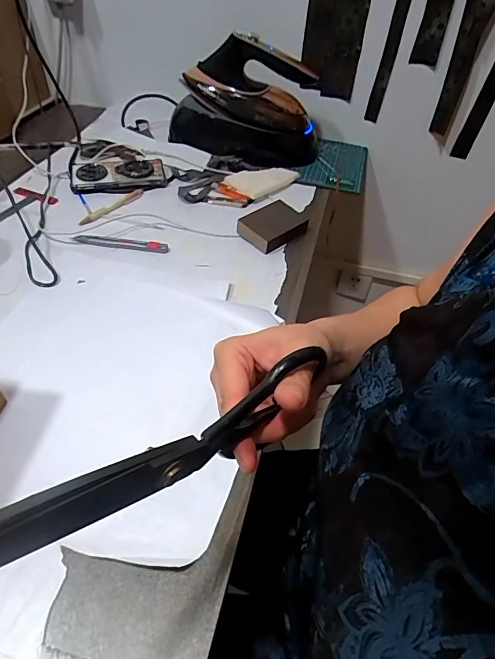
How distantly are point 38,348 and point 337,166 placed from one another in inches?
26.76

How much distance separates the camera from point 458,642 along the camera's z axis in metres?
0.158

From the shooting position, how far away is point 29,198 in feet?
2.334

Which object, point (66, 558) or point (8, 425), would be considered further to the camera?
point (8, 425)

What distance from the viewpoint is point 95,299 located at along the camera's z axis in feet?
1.816

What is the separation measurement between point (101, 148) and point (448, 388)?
33.26 inches

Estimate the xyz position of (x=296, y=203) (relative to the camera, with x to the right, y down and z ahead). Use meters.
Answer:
(0.086, -0.223, 0.726)

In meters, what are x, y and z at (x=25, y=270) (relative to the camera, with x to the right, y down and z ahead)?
(-0.315, -0.084, 0.585)

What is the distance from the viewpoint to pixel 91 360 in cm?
48.4

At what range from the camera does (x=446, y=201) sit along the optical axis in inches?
37.46

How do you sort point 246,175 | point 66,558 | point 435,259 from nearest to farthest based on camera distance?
point 66,558
point 246,175
point 435,259

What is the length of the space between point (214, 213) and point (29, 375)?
40.6 cm

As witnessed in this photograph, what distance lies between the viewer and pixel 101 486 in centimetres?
15.6

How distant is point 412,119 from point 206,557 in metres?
0.918

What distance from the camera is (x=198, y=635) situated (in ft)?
1.006

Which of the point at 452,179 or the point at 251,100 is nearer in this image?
the point at 251,100

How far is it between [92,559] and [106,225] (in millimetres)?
487

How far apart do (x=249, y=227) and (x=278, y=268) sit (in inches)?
3.42

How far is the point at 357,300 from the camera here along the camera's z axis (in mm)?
1234

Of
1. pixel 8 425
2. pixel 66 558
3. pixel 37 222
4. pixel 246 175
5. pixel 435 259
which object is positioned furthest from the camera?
pixel 435 259

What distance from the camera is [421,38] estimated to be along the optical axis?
2.574 feet

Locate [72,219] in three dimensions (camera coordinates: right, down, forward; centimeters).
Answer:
(-28.2, -17.8, 66.5)

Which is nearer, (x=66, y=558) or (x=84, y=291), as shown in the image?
(x=66, y=558)
